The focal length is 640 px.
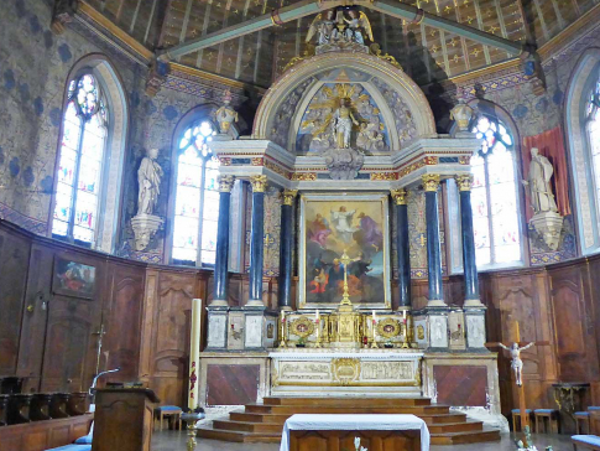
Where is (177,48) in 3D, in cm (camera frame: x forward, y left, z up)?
(1487, 285, 411)

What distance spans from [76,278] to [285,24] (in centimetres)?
873

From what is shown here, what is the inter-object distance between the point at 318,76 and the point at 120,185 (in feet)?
17.7

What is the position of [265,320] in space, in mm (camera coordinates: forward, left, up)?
(14436, 764, -2091)

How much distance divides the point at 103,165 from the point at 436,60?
8.78 meters

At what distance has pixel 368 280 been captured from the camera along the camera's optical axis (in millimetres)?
15243

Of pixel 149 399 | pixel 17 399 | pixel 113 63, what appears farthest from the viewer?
pixel 113 63

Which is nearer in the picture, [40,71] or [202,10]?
[40,71]

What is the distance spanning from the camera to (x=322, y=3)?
13079mm

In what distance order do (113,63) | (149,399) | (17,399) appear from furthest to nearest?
1. (113,63)
2. (17,399)
3. (149,399)

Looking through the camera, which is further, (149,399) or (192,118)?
(192,118)

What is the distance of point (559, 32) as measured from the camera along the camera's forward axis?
14.3 m

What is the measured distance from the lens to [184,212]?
15820mm

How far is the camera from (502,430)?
40.7ft

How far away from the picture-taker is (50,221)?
41.4 ft

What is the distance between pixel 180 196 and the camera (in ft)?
51.9

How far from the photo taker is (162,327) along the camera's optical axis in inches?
579

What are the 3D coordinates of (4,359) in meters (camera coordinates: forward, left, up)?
(10.88, 4.88, -2.21)

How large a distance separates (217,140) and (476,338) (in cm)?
733

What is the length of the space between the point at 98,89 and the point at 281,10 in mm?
4533

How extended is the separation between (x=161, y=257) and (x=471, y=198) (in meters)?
7.64

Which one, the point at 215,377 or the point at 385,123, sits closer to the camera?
the point at 215,377

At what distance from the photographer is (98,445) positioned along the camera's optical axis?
547 centimetres
